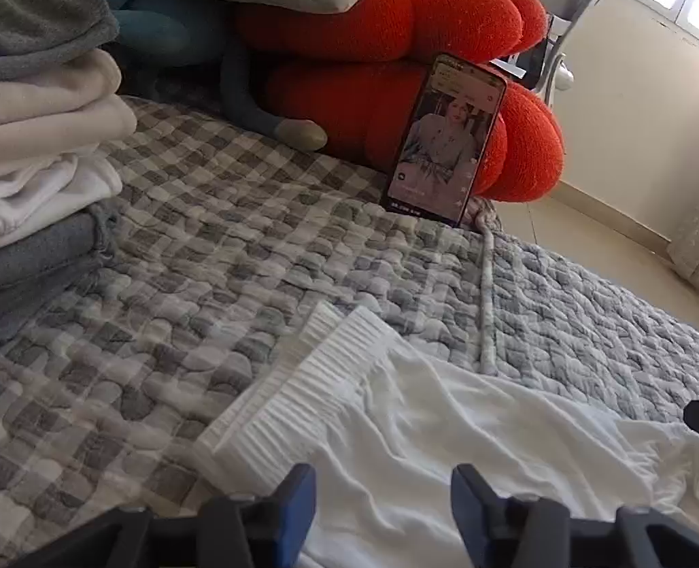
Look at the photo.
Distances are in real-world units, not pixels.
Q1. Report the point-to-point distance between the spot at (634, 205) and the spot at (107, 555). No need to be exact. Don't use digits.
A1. two hundred fifty-nine centimetres

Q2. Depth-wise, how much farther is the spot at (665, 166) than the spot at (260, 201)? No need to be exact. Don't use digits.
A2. one hundred sixty-five centimetres

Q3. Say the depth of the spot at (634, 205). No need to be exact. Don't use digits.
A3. two hundred nineteen centimetres

